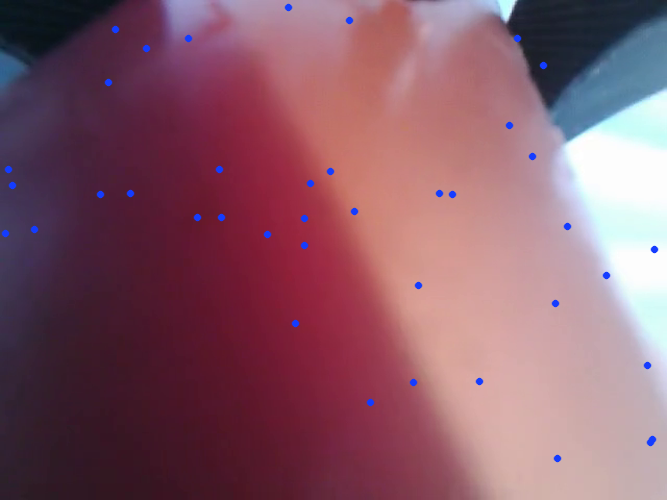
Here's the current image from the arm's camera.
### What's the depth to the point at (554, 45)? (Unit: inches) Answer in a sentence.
The scene depth at the point at (554, 45) is 3.1 inches.

